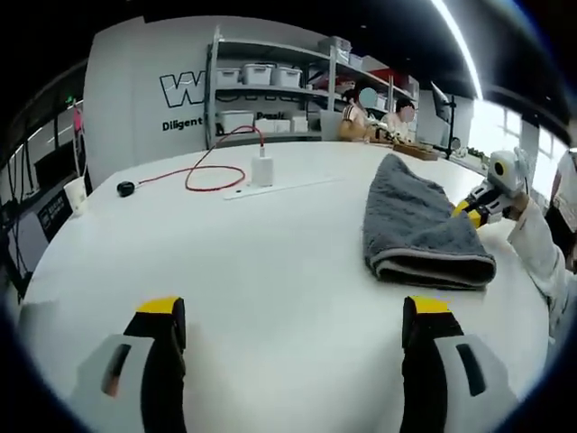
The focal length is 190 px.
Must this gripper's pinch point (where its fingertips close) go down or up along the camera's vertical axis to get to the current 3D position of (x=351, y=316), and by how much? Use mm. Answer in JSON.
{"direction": "down", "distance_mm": 28}

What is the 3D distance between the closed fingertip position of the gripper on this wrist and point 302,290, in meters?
0.037

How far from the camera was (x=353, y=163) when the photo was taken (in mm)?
598

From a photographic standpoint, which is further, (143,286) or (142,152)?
(142,152)

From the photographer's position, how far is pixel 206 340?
0.106 meters

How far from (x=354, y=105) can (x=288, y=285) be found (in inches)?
61.46

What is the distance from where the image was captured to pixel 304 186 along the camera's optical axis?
381 mm

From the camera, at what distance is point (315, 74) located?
244.9 centimetres

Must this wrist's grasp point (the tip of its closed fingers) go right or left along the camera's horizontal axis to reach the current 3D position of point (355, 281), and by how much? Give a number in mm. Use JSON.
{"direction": "right", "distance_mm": 61}

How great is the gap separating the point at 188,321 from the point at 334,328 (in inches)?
4.46

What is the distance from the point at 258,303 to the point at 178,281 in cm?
8.2

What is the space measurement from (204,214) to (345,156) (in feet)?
1.955

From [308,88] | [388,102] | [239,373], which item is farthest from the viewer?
[388,102]

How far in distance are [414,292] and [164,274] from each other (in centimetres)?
24.8

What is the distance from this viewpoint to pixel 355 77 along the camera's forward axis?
2.442m

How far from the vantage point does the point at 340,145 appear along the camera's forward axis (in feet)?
3.266

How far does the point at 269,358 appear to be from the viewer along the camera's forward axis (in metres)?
0.101

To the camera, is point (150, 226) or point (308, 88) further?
point (308, 88)

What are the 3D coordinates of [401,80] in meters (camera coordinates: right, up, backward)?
(2.628, 3.286, -3.173)

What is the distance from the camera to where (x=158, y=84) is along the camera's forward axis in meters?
1.434

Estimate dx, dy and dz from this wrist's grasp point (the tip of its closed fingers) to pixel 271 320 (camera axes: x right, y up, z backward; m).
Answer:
(-0.013, -0.028, -0.005)

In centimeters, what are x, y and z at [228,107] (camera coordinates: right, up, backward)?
(-84.2, 142.6, -211.0)

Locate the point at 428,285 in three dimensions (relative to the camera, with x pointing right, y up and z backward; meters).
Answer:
(0.140, -0.071, -0.151)

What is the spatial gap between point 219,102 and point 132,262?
2.510m

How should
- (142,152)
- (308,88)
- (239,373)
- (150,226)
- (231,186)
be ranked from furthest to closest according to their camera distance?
(308,88)
(142,152)
(231,186)
(150,226)
(239,373)

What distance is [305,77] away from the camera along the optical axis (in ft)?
7.904
